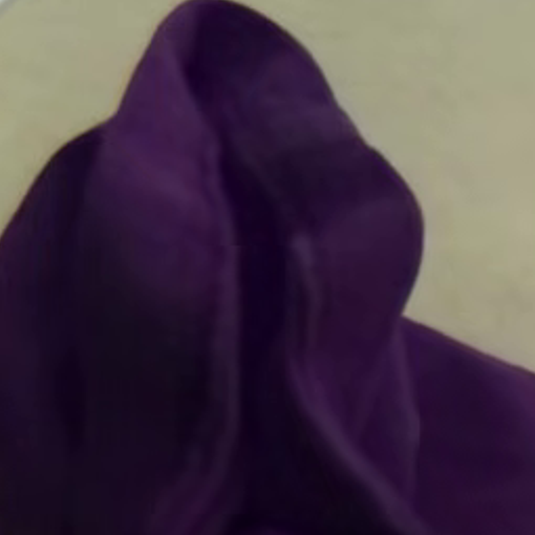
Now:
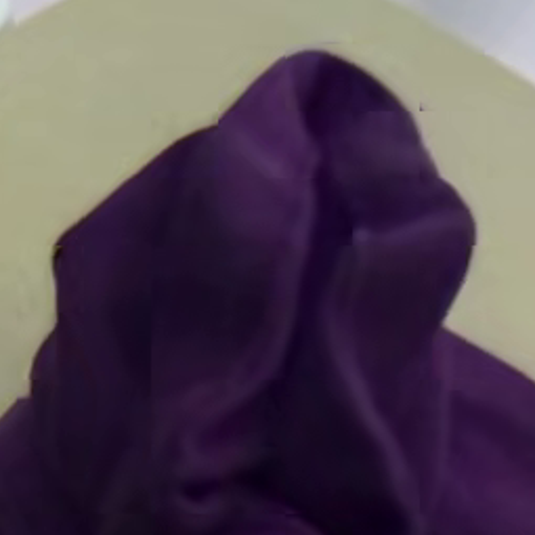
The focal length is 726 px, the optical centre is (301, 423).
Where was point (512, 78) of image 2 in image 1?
out of view
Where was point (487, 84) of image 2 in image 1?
out of view
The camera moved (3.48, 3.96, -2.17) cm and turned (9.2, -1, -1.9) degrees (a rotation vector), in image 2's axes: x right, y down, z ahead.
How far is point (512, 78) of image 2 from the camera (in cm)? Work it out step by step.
Match in image 1: out of view, so can't triangulate
Depth by eye ~ 33.8 cm
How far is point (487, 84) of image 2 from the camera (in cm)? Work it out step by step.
Match in image 1: out of view, so can't triangulate
Depth by eye ~ 32.4 cm
